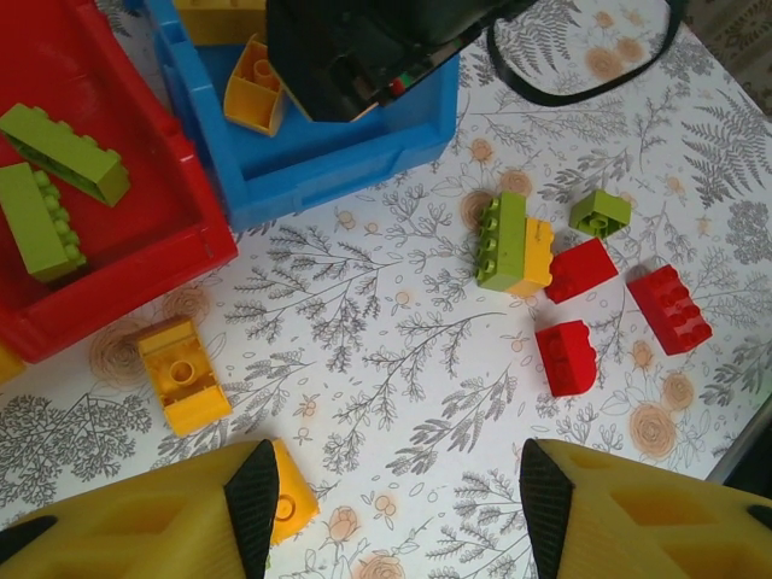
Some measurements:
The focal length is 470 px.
### A gripper sweeps horizontally across the image from the right edge to the left edge. Which does it pass first, the lime green lego seen at <39, 222> or the lime green brick seen at <502, 222>?
the lime green brick

### Seen from the camera, does reaching the lime green brick seen at <502, 222> from its left put the hand between the lime green lego seen at <39, 222> and the lime green brick seen at <502, 222>?
yes

